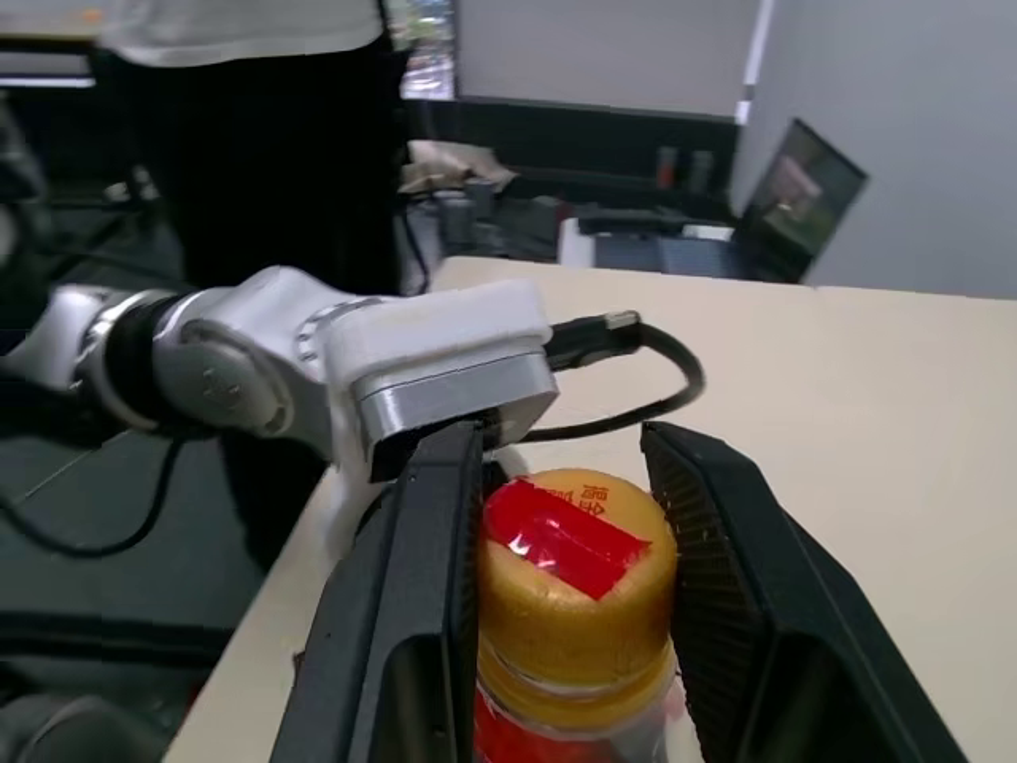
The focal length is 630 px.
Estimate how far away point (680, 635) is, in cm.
8.1
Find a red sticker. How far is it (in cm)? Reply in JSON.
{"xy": [564, 533], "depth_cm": 8.0}
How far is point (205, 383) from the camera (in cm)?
23.5
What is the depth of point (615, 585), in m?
0.07
